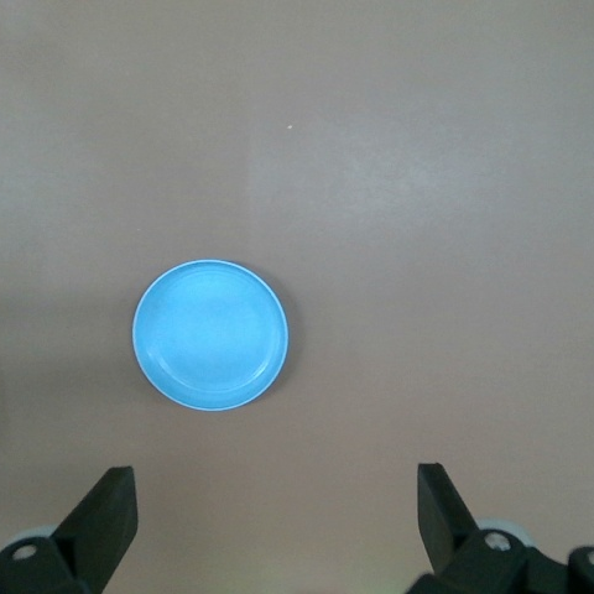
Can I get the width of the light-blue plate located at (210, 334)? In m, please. 0.198
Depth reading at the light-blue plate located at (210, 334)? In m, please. 0.626
